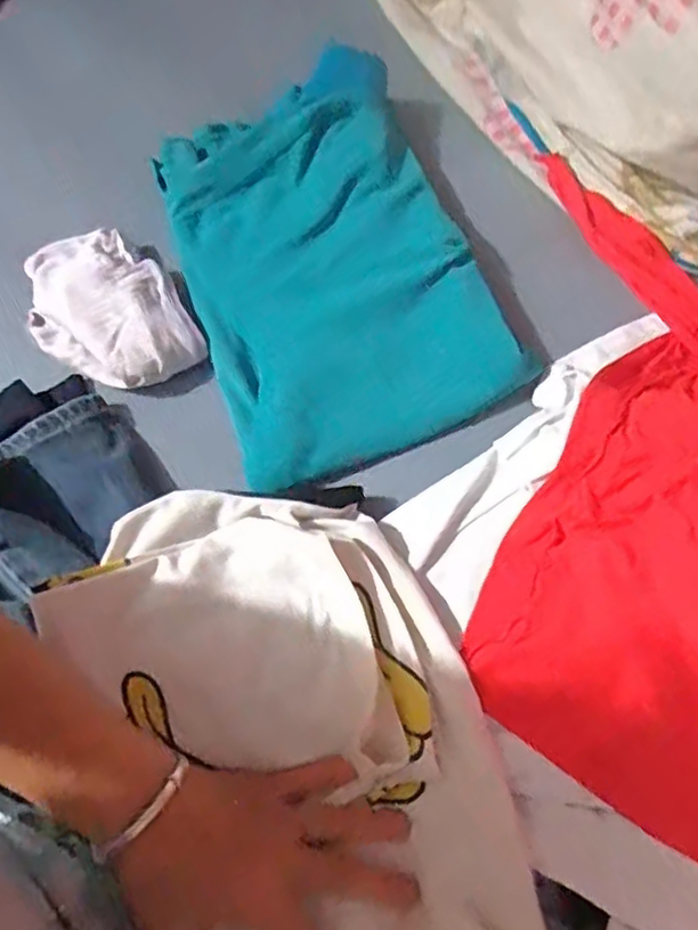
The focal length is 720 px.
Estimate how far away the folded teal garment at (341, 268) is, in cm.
54.8
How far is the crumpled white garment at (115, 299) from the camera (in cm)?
54.1
